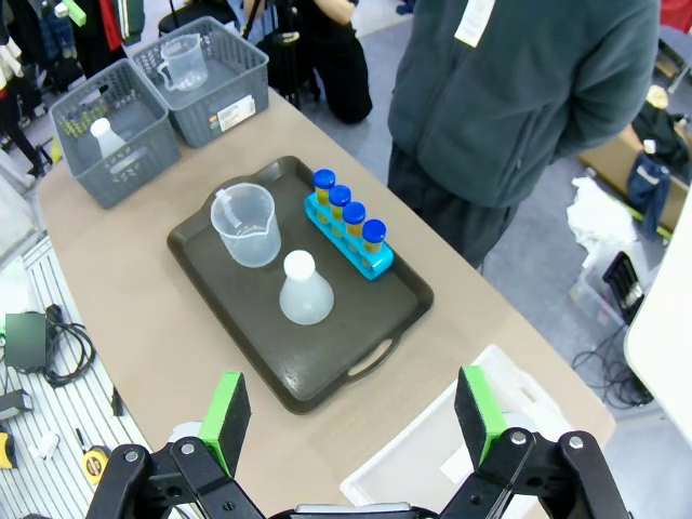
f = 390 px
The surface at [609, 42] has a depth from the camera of 37.7 centimeters.
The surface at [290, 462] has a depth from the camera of 51.8 centimeters.
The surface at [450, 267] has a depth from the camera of 65.3 centimeters.
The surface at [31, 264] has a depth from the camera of 78.7 centimeters.
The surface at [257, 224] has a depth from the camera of 66.4 centimeters.
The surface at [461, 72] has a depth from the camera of 56.9 centimeters.
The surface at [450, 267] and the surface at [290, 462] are 40.5 centimeters apart.
